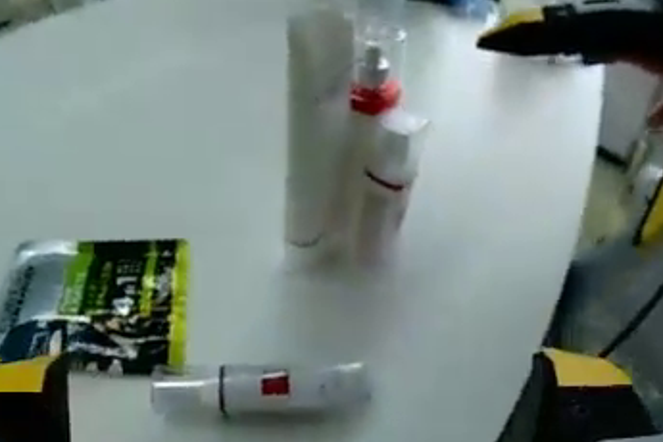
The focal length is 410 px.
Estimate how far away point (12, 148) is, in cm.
41.3
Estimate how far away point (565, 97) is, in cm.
59.7
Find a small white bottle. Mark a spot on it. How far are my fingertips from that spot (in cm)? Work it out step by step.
Where the fingertips would meet: pixel (279, 344), depth ≈ 12.4 cm
Small white bottle: pixel (391, 171), depth ≈ 25.1 cm
Ahead = object depth − fingertip depth = 25.1 − 12.4 = 12.7 cm
Right of the fingertips ≈ 6.7 cm
Down from the fingertips ≈ -6.0 cm
Distance = √(ahead² + right² + down²) = √(12.7² + 6.7² + (-6.0)²) = 15.6 cm
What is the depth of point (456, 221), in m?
0.347
